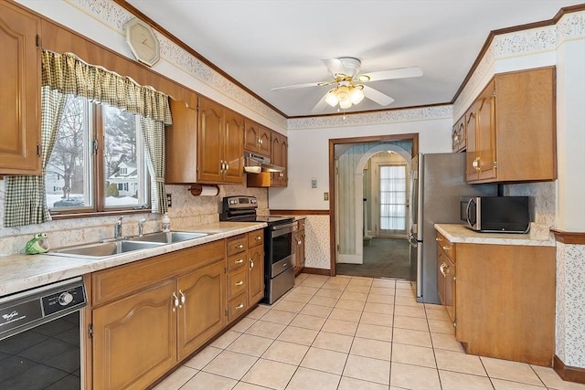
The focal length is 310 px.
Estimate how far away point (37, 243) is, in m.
1.679
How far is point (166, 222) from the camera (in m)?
2.596
